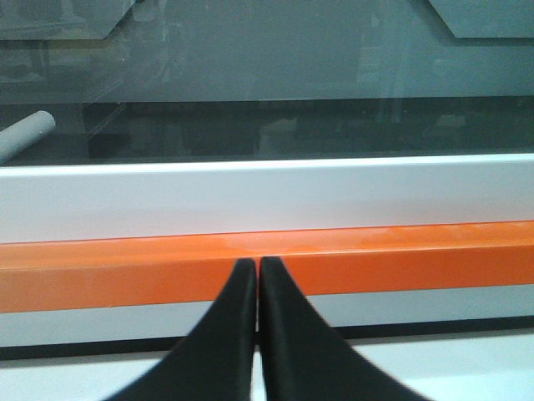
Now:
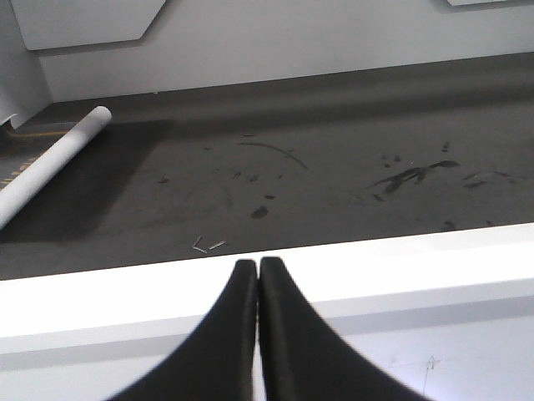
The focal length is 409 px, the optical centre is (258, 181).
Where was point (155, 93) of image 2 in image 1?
[117, 104]
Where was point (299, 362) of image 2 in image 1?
on the gripper
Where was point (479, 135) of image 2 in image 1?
hidden
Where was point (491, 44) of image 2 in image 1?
[491, 83]
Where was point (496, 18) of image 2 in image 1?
[499, 56]
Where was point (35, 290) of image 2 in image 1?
out of view
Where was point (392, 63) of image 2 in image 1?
[385, 94]
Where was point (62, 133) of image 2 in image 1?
out of view
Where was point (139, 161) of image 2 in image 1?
hidden
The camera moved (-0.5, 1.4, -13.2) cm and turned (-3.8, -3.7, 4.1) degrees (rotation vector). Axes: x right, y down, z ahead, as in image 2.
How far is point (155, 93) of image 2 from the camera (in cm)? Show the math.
Same point in image 1: (117, 104)
Lens distortion: small
With the camera's turn undone = (117, 104) rotated by (3.8, 3.7, -4.1) degrees = (138, 87)
Disparity in x = 138 - 155 = -17 px
Pixels from centre = 138 - 258 = -120 px
Depth = (focal length * move right - pixels from centre * move ahead) / disparity = (409 * (-0.5) - (-120) * (-13.2)) / (-17) = (-204.5 - 1584) / (-17) = -1788.5 / (-17) = 105.2 cm
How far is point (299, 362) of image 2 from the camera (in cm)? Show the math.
Same point in image 1: it moves with the camera, so can't triangulate
Depth by eye ≈ 6.8 cm
